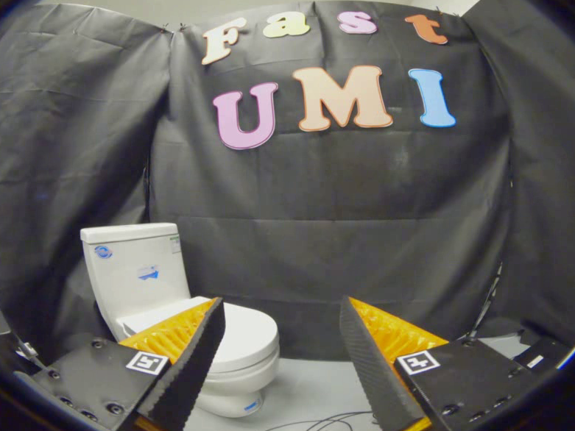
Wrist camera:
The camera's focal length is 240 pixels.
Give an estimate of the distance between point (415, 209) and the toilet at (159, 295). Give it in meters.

The estimated distance from the toilet at (159, 295) to point (415, 209) is 0.939 meters.

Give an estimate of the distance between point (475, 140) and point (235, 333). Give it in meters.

The estimated distance from point (235, 333) to point (475, 140) is 1.080 meters.

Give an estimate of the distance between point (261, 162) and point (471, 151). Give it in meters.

The estimated distance from point (471, 151) to point (261, 162) is 0.812 meters.

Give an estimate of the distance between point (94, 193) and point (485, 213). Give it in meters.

The estimated distance from point (485, 213) to point (94, 193) is 1.495 meters.

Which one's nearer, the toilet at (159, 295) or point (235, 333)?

Looking at the toilet at (159, 295) and point (235, 333), the camera sits closer to point (235, 333).

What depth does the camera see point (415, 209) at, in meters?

The distance from the camera to point (415, 209) is 0.759 meters.

